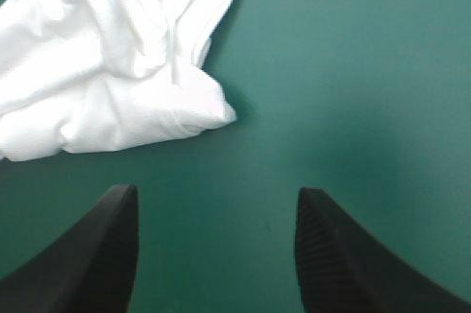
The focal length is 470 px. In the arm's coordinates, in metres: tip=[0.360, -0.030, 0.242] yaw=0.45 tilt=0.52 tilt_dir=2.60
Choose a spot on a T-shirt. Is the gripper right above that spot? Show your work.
T-shirt: at (79, 71)
Where the gripper would land: (294, 169)
Error right in the image ≈ -0.139 m
Error up in the image ≈ 0.057 m
Image right, in the arm's axes = (cos(yaw), sin(yaw)) = (cos(0.45), sin(0.45)) = (0.900, 0.435)
Image up, in the arm's axes = (-sin(yaw), cos(yaw)) = (-0.435, 0.900)
Move = error right × image right + error up × image up = -0.139 × (0.900, 0.435) + 0.057 × (-0.435, 0.900) = (-0.150, -0.009) m
Target = tip + move = (0.360, -0.030) + (-0.150, -0.009) = (0.210, -0.039) m
Length of the move = √((-0.150)² + (-0.009)²) = 0.150 m
Lined up (within 0.02 m)? 0.150 ≥ 0.02, so no
